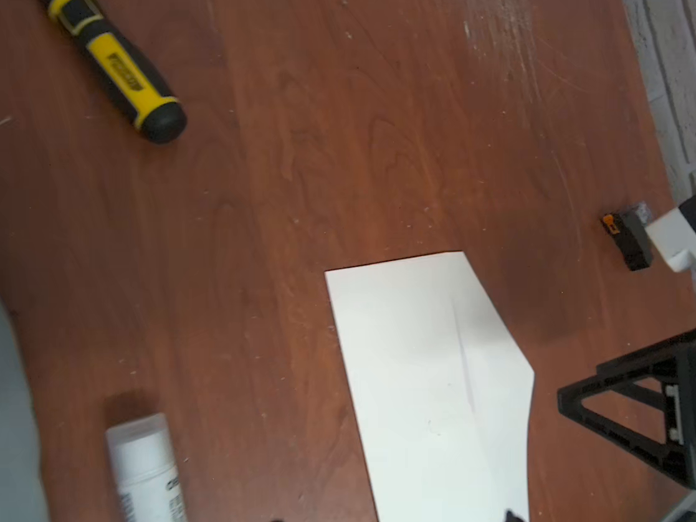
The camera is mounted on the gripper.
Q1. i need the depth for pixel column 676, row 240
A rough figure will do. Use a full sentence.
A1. The distance between the lens and pixel column 676, row 240 is 23 centimeters.

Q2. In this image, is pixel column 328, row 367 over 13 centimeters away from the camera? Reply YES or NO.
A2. YES

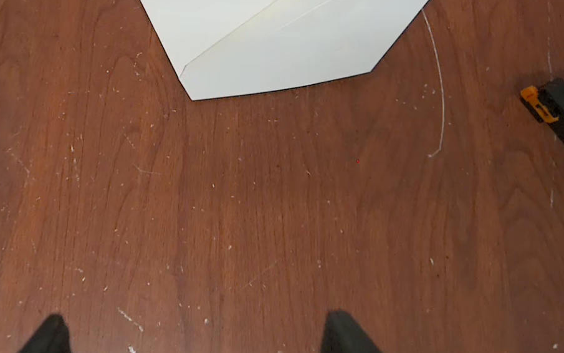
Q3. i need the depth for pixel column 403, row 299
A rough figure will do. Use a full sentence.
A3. The distance between the lens and pixel column 403, row 299 is 28 centimeters.

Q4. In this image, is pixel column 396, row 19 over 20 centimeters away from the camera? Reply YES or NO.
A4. YES

